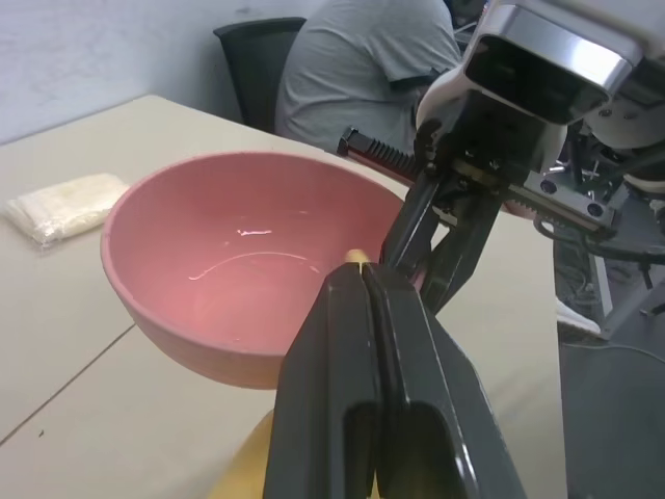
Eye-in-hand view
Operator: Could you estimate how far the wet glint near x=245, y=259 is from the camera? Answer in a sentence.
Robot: The distance between the lens and the wet glint near x=245, y=259 is 213 mm.
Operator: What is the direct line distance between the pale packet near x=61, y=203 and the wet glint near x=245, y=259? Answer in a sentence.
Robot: The actual distance between the pale packet near x=61, y=203 and the wet glint near x=245, y=259 is close to 360 mm.
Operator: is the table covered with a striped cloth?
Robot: no, it's a bare pale top
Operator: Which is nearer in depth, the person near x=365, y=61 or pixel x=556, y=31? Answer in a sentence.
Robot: Of the two, the person near x=365, y=61 and pixel x=556, y=31, the one nearest the camera is pixel x=556, y=31.
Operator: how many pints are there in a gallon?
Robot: there are 8 pints in a gallon.
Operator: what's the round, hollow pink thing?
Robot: it's a bowl.
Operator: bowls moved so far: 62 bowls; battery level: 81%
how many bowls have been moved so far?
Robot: 62 bowls have been moved so far.
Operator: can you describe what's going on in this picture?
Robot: a pink bowl is at a pale tabletop, with dark gripper fingers in front of it and another robot gripper reaching in at its right side. a clear-wrapped pale packet lies on the table behind it, and someone in a grey top is in the background.
